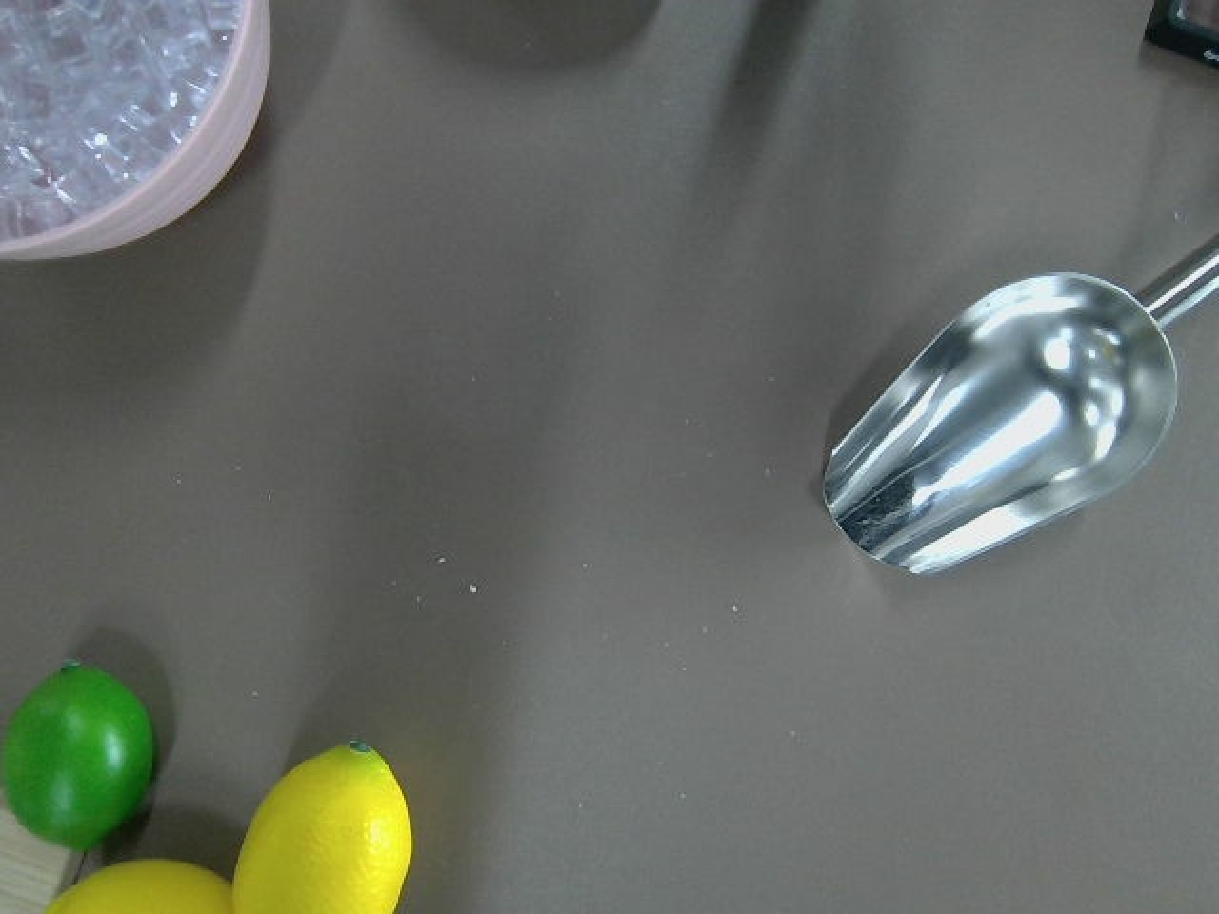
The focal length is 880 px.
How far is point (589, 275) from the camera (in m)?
0.400
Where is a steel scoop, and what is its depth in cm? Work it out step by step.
Position in the image: (1010, 446)
Opposite edges: (827, 504), (1166, 335)
Apparent size = sqrt((1166 - 827)^2 + (504 - 335)^2) = 379 px
True size ≈ 15.2 cm
Distance = focal length * true size / apparent size = 880 * 15.2 / 379 = 35.3 cm
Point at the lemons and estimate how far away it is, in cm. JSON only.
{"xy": [322, 840], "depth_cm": 34.3}
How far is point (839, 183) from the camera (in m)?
0.404
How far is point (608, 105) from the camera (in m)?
0.403
